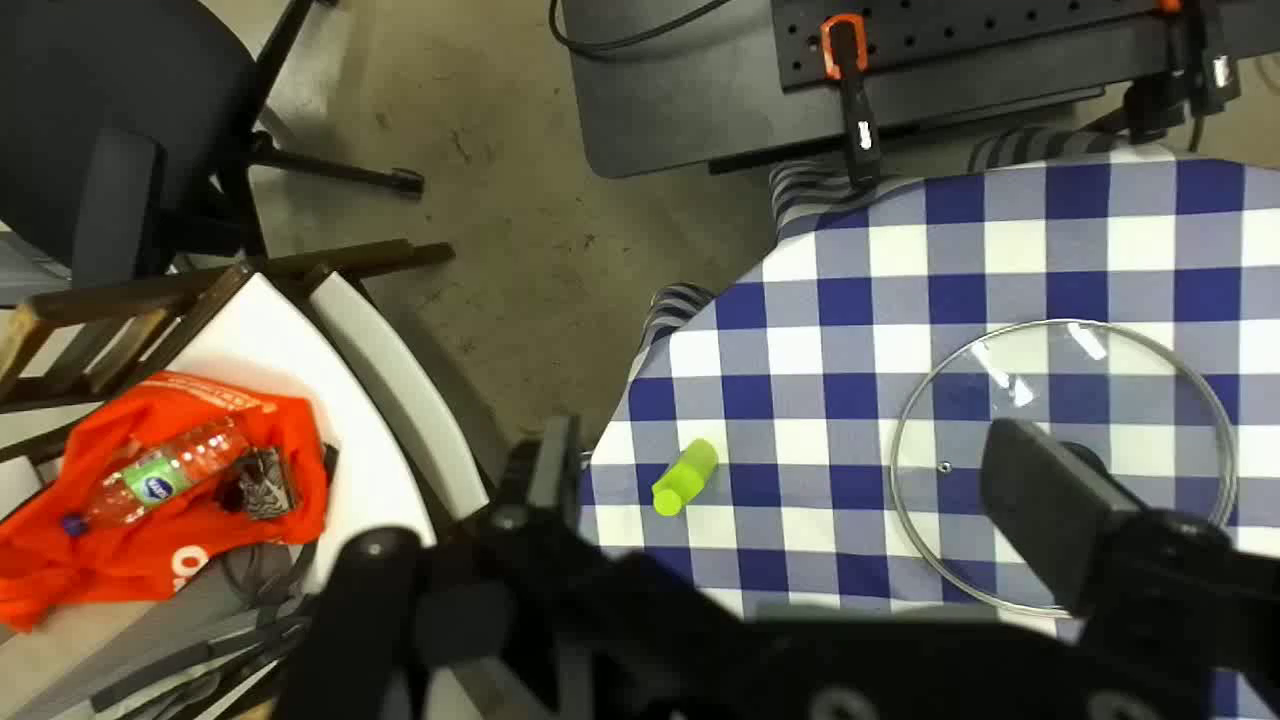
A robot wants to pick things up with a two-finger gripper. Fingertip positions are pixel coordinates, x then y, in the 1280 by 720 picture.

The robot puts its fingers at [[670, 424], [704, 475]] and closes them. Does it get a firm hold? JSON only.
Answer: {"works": false, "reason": "finger_hits_object"}

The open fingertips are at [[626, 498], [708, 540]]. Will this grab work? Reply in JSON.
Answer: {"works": false, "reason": "slips"}

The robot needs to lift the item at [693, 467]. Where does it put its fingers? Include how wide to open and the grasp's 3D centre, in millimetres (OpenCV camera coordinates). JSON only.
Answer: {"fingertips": [[662, 459], [701, 503]], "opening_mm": 48, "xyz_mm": [33, 97, 600]}

